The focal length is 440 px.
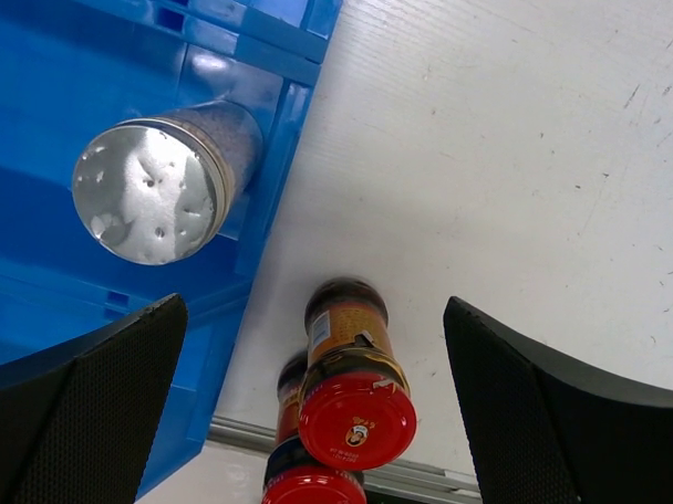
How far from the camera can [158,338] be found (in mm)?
126

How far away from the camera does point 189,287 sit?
253 mm

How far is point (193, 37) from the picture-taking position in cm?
18.4

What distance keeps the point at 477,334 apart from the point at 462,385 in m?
0.02

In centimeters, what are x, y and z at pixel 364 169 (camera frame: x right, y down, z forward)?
(2.1, -6.0, 31.9)

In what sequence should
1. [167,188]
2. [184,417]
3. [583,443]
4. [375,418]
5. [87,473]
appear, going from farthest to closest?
[184,417], [375,418], [167,188], [87,473], [583,443]

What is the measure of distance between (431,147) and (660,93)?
165mm

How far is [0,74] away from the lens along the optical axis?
28.4 cm

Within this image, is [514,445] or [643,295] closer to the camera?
[514,445]

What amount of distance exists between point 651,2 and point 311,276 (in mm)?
298

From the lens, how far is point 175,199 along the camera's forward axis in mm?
167

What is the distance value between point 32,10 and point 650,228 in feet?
1.53

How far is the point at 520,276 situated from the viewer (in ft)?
1.17

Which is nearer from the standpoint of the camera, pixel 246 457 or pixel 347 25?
pixel 347 25

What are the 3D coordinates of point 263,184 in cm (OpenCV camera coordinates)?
(-4.4, -4.2, 26.6)

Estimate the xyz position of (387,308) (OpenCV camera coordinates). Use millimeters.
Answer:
(43, 48, 364)

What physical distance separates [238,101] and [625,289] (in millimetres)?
346

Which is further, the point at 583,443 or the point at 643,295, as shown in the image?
the point at 643,295

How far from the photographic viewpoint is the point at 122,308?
0.757ft

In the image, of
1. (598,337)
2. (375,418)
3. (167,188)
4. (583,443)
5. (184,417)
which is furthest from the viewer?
(598,337)

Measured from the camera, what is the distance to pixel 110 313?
0.758 feet

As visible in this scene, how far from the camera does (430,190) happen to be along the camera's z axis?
32.7cm

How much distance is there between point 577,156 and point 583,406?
0.30 metres
